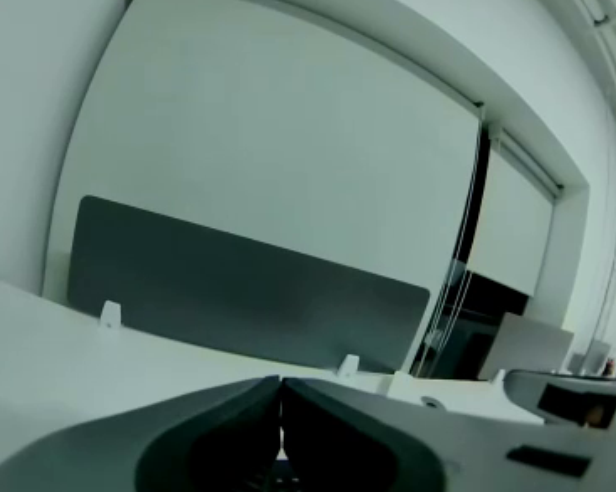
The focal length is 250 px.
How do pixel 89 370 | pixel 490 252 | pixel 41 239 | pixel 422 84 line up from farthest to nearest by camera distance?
pixel 490 252 > pixel 422 84 > pixel 41 239 > pixel 89 370

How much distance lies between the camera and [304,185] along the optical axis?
664 mm

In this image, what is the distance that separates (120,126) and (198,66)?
25.7 cm

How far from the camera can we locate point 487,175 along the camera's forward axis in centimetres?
95.3

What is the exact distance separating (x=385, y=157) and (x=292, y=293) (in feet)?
1.644

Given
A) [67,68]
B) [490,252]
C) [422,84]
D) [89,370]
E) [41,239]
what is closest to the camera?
[89,370]

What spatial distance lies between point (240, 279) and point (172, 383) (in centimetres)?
21.7

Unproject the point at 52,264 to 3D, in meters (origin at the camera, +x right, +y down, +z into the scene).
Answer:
(-0.673, 0.045, 0.480)

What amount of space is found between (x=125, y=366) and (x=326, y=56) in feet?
2.909

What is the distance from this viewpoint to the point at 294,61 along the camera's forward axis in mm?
618

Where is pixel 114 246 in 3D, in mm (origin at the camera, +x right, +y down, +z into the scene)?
(-350, -2, 385)

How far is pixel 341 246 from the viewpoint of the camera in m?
0.715

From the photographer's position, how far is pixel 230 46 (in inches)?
22.17

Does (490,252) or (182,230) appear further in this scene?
(490,252)

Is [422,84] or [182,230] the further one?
[422,84]

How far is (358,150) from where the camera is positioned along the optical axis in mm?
700

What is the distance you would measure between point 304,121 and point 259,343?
1.847 ft

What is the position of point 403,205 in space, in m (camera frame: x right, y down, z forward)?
(0.294, -0.124, 0.764)

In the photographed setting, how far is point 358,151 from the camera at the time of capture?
0.700m

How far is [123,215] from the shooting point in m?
0.382

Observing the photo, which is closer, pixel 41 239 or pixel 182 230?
pixel 182 230

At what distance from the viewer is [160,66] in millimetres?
516

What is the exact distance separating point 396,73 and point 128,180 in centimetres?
84.7
